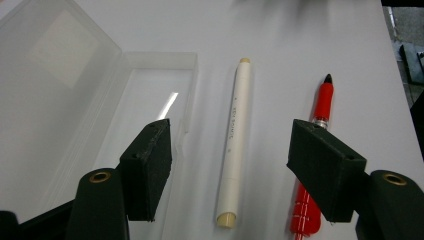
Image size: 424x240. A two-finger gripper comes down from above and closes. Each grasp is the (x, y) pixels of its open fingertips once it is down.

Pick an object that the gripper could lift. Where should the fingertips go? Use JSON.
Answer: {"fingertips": [[215, 125], [261, 130]]}

